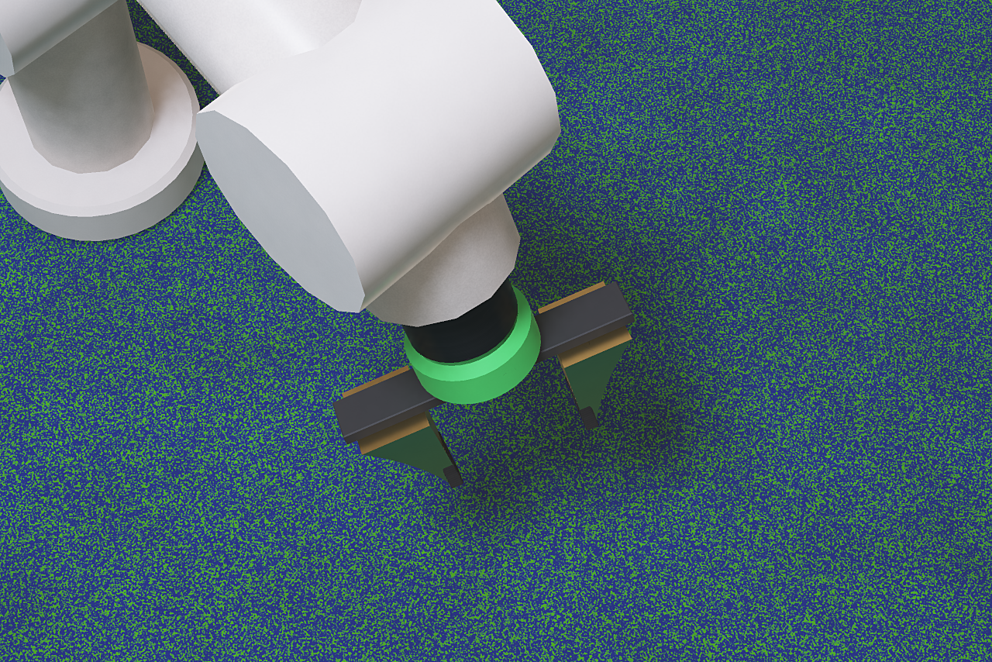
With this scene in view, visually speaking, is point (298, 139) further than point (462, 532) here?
No

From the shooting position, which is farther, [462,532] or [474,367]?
[462,532]

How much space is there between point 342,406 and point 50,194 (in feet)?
0.975

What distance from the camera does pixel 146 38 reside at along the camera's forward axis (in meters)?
1.069

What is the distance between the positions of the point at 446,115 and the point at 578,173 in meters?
0.417

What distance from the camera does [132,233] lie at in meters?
1.004

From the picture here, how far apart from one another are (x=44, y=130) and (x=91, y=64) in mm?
67

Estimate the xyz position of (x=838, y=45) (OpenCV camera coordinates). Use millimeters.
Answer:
(206, -172, 1081)

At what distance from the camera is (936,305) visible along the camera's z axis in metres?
1.003

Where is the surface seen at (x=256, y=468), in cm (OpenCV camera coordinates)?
(-12.7, 7.3, 94.9)

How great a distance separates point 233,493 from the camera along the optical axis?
942mm

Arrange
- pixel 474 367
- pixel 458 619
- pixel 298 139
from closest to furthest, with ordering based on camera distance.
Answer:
pixel 298 139 < pixel 474 367 < pixel 458 619

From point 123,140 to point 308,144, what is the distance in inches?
15.46

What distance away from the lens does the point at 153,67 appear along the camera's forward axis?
1018 millimetres

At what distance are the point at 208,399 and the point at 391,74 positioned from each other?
1.266 feet

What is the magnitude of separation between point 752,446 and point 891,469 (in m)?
0.075

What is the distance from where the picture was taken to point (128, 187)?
0.983 metres

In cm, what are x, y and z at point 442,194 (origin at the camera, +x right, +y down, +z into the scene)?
(-1.9, -4.8, 63.2)

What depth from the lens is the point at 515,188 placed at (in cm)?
103.0

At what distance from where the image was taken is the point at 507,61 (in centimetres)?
63.4

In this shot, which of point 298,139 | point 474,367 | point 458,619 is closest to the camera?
point 298,139

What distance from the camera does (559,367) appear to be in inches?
38.57
